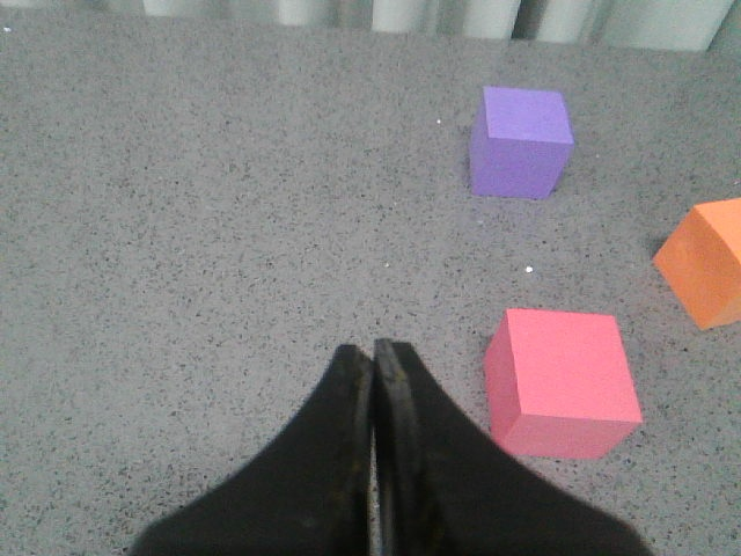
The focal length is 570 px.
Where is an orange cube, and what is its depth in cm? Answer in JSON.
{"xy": [698, 260], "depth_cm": 37.5}
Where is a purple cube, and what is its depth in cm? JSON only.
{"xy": [521, 145], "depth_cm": 40.4}
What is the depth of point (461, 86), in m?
0.530
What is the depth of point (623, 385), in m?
0.288
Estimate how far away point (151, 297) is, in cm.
37.2
